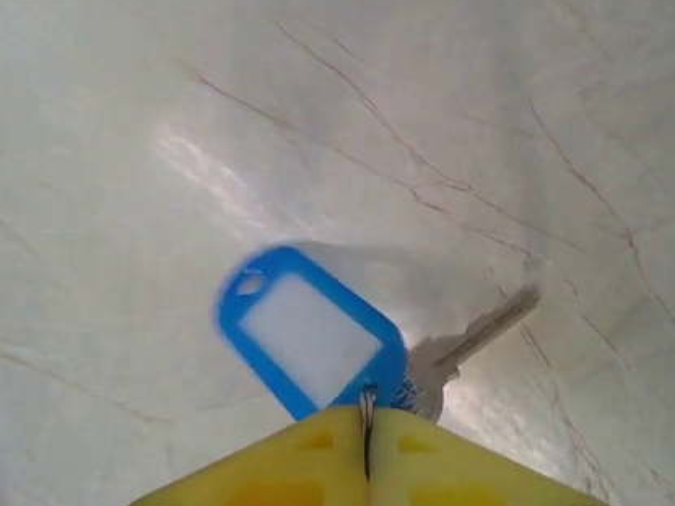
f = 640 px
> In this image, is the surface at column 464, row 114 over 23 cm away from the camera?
nope
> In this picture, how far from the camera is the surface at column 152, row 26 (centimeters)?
13.1 cm
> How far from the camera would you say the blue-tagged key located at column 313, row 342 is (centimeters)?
13.0 cm
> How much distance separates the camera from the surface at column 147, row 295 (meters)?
0.147 m
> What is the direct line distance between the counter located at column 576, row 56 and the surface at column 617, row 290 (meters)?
0.041 m
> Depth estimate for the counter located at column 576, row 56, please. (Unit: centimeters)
10.4 cm
